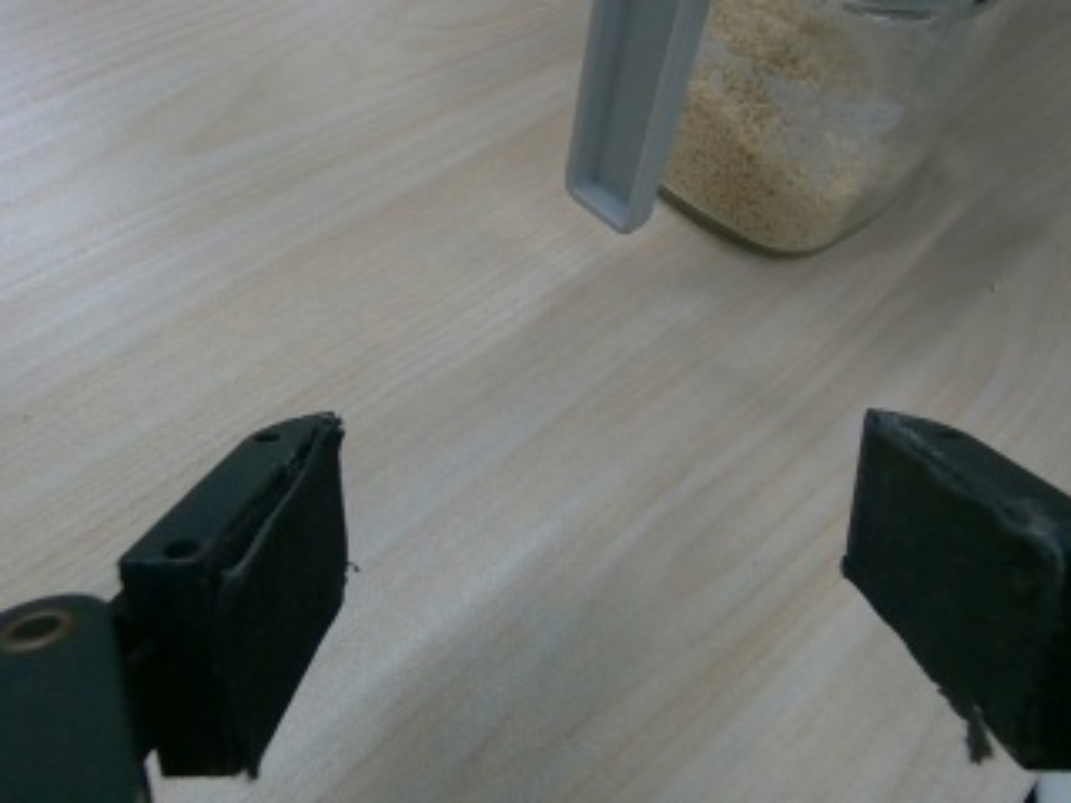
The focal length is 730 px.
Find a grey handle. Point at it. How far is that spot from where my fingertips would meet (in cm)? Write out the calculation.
Where the fingertips would meet: at (604, 450), depth ≈ 11.4 cm
Grey handle: at (644, 41), depth ≈ 13.9 cm
Ahead = object depth - fingertip depth = 13.9 - 11.4 = 2.5 cm
Right of the fingertips ≈ 1.0 cm
Down from the fingertips ≈ -7.7 cm
Total distance = √(ahead² + right² + down²) = √(2.5² + 1.0² + (-7.7)²) = 8.2 cm
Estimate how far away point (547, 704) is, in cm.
13.1
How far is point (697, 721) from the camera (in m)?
0.131
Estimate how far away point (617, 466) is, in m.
0.159
